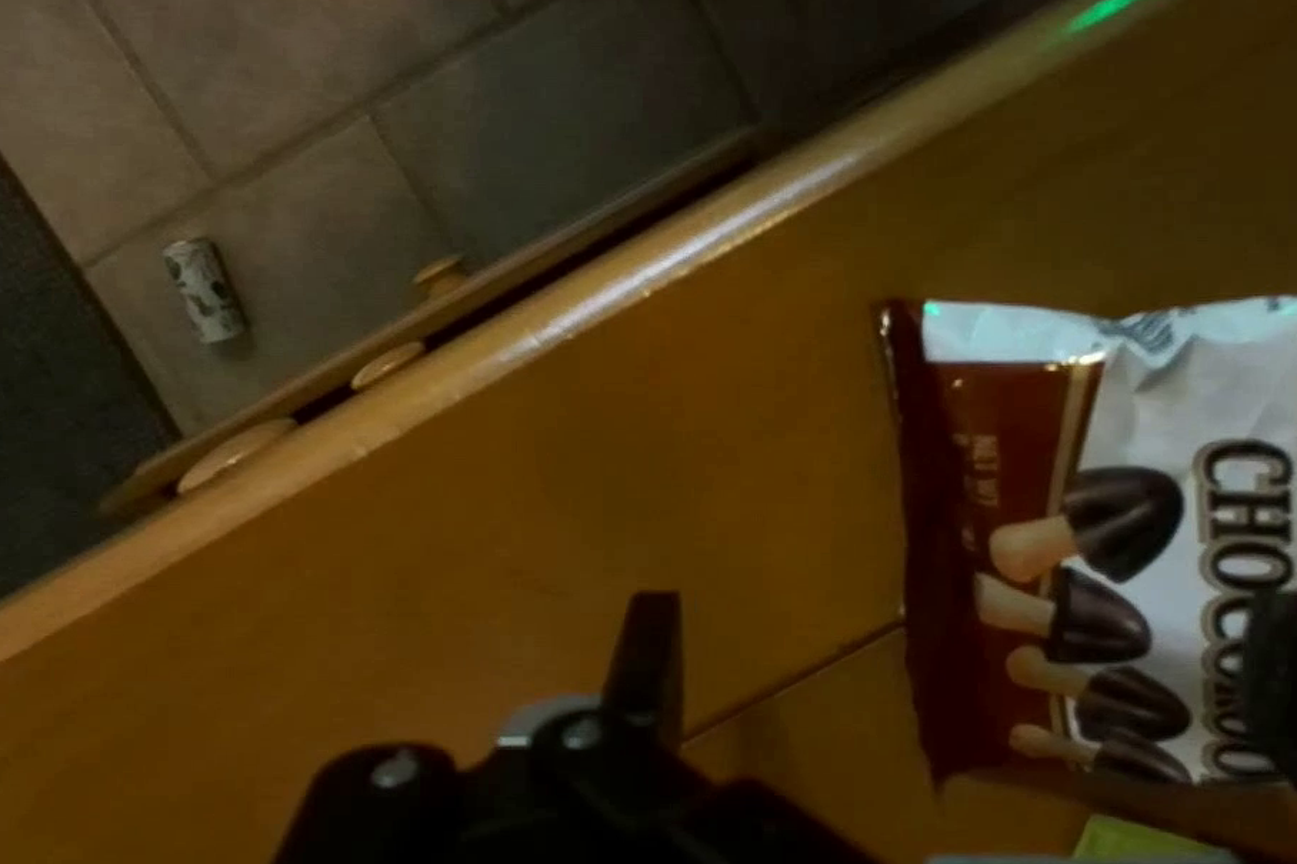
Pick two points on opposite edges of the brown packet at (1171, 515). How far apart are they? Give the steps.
True size: about 8.6 cm
Edge pixels: (1158, 311), (1189, 785)
Apparent size = sqrt((1189 - 1158)^2 + (785 - 311)^2) = 475 px
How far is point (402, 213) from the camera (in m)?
1.017
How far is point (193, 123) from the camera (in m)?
0.971
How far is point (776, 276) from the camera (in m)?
0.186
